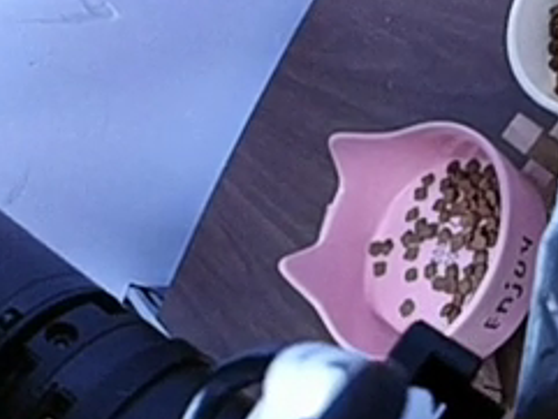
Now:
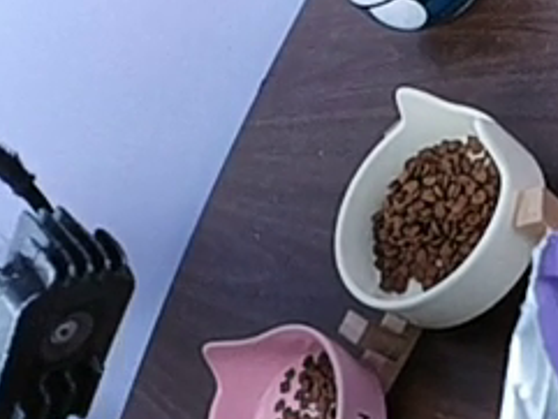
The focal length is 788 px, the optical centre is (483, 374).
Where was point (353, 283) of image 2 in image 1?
[528, 81]
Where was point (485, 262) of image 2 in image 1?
out of view
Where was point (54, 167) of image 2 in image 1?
out of view
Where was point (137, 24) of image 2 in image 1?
out of view
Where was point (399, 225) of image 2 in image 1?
out of view
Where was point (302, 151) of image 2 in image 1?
out of view
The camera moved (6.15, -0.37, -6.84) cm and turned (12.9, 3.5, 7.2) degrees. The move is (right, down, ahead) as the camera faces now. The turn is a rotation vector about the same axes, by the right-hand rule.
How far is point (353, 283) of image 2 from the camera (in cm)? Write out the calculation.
Match in image 1: (528, 81)
Lens distortion: too large to triangulate
Depth by eye ≈ 44.6 cm
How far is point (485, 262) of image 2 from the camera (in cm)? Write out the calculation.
Match in image 1: out of view, so can't triangulate
Depth by eye ≈ 40.1 cm
